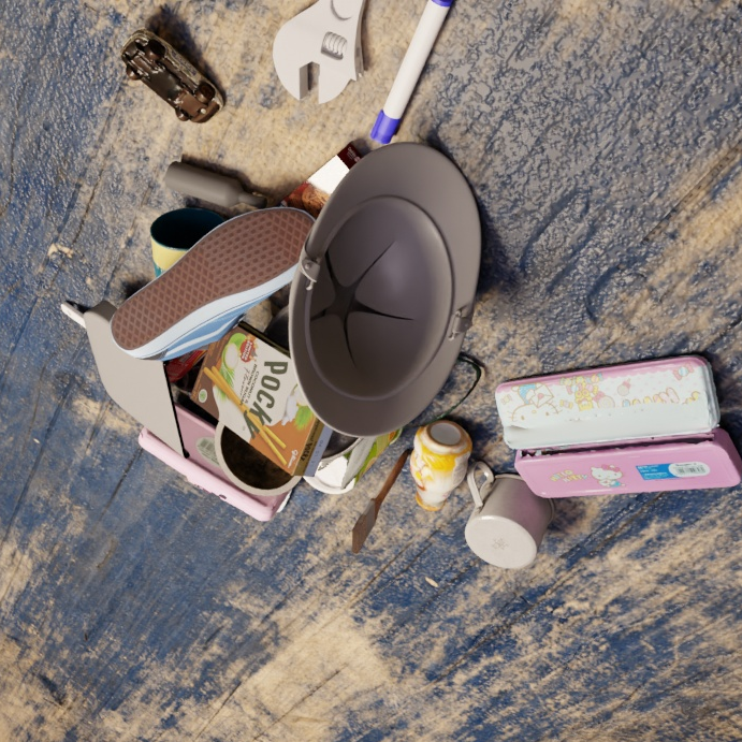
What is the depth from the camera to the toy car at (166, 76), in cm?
97.5
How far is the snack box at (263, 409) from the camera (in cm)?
103.5
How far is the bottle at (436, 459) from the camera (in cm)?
109.4
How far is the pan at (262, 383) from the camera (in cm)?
110.7
